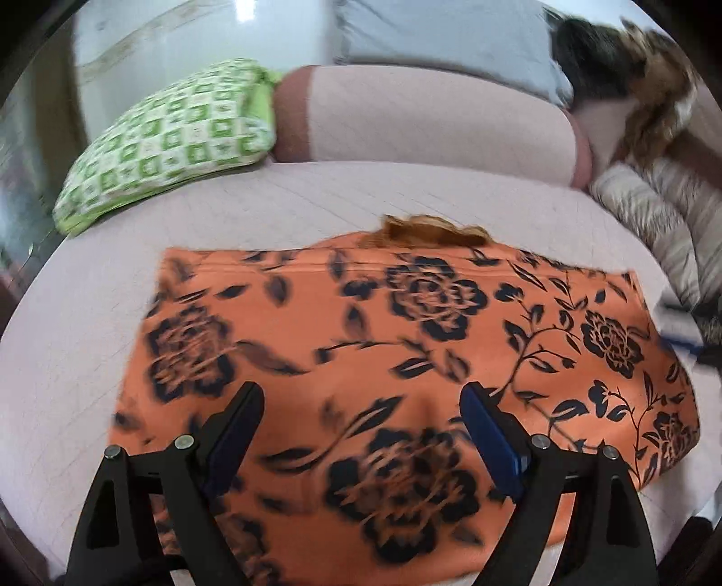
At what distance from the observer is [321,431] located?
0.135 metres

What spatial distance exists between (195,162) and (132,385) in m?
0.410

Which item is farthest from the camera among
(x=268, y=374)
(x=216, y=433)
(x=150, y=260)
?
(x=150, y=260)

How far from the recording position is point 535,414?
13.1 cm

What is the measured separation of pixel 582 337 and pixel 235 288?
0.282 m

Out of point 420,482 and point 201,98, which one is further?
point 201,98

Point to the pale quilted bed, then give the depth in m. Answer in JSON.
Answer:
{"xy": [280, 198], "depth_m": 0.364}

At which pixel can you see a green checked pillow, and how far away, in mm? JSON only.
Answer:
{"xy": [171, 144], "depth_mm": 331}

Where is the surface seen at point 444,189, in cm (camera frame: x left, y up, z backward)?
(-14.1, 19.5, -41.1)

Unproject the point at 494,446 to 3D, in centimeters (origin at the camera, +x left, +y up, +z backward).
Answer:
(-4.4, -4.5, -7.4)

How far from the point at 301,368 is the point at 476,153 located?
50.5 cm

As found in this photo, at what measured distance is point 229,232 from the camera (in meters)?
0.306

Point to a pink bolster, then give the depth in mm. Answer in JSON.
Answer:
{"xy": [429, 121], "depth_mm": 415}

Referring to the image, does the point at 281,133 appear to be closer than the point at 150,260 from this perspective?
No

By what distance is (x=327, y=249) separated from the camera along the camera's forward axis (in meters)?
0.224

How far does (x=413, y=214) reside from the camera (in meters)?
0.341

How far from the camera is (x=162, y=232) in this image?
1.027 ft

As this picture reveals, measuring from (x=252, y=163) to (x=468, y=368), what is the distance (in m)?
0.489

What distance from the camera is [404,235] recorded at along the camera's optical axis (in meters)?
0.251

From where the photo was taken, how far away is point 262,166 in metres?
0.467
